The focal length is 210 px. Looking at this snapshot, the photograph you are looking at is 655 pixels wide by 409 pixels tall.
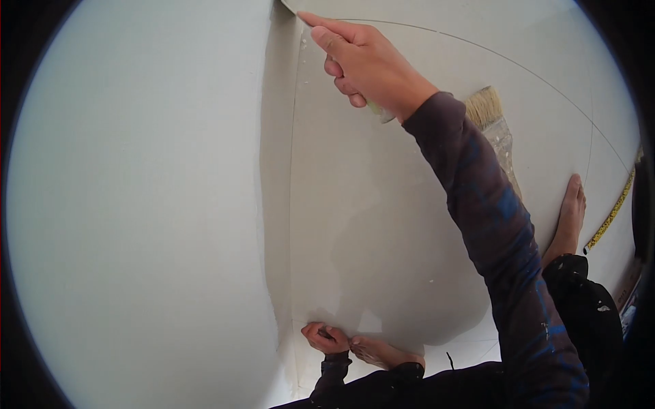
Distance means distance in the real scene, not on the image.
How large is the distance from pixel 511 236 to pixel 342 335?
40.8 centimetres

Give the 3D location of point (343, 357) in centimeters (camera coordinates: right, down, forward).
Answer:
(3.6, 36.3, 42.0)

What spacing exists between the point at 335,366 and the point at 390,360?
13.2 centimetres

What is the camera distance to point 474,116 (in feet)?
0.651

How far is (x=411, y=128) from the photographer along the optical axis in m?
0.174

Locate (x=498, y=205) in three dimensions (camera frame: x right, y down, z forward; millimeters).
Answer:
(160, -3, 149)

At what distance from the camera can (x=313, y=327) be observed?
0.416 meters

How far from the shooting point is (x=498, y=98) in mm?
181

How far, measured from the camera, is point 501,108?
185mm

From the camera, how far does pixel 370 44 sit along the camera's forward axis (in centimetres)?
13.0

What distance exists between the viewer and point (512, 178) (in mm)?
218

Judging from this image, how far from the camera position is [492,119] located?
0.635 ft

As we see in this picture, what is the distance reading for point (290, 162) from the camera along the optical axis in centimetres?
30.5

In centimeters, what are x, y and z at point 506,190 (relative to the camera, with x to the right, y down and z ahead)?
(17.0, -1.8, 14.6)
